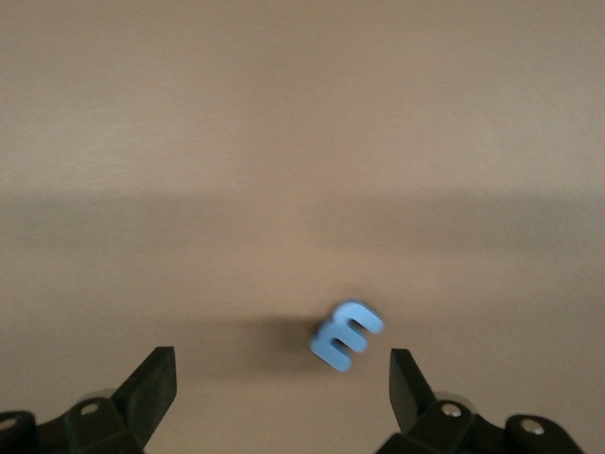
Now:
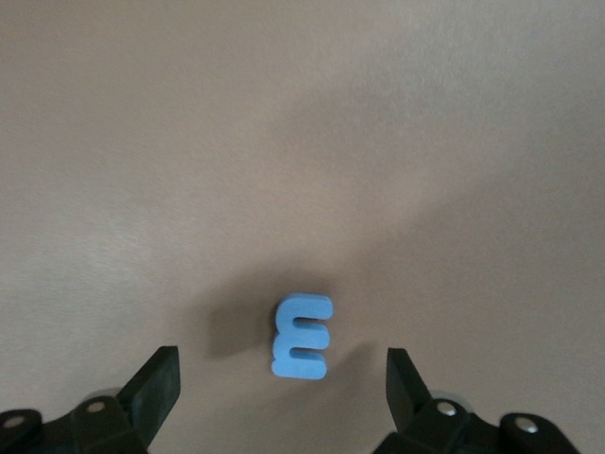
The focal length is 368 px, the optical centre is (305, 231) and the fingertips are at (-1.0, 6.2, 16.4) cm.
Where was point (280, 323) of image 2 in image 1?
[328, 324]
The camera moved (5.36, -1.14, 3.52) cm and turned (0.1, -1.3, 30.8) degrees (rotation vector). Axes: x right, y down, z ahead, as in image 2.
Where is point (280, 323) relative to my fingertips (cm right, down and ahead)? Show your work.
Same point in image 1: (328, 324)
Lens distortion: small
Without the rotation = (328, 324) rotated by (-0.1, 1.3, -30.8) degrees = (381, 298)
Disparity in x = 381 - 280 = 101 px
Pixels from centre = 381 - 305 = 76 px
Depth = (focal length * move right - pixels from centre * move ahead) / disparity = (368 * 5.36 - 76 * 3.52) / 101 = (1972.48 - 267.52) / 101 = 1704.96 / 101 = 16.9 cm
Right of the camera = (x - centre x) * depth / focal length = (280 - 305) * 16.9 / 368 = -1.1 cm
Down from the camera = (y - centre y) * depth / focal length = (323 - 231) * 16.9 / 368 = 4.2 cm
Offset = (right, down, depth) - fingertips = (-1.1, 4.2, 16.9) - (-1.0, 6.2, 16.4) = (-0.1, -2.0, 0.5) cm
Between the fingers? no
